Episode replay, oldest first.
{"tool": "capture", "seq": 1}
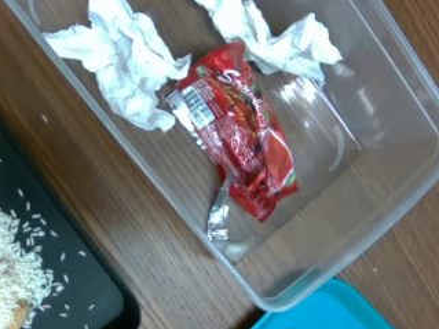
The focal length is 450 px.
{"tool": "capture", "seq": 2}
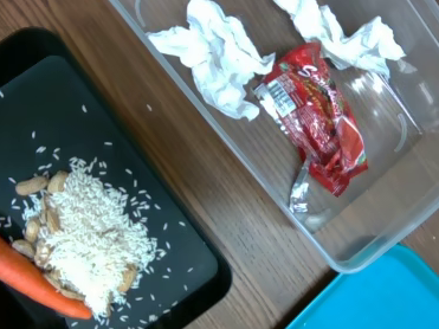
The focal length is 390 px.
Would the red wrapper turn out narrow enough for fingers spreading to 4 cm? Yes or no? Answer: No.
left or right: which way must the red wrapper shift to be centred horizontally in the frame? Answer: left
